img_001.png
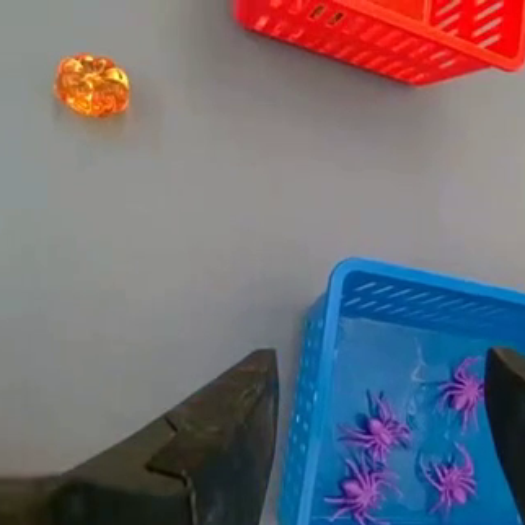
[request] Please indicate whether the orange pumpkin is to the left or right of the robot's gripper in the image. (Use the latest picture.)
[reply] Left
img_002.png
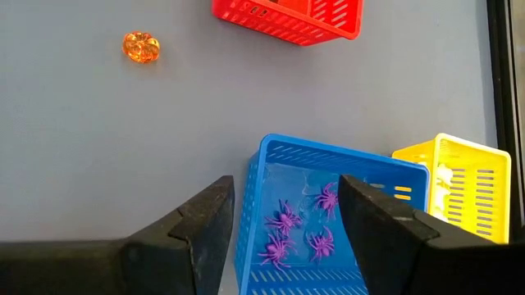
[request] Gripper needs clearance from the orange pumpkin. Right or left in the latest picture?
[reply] Right
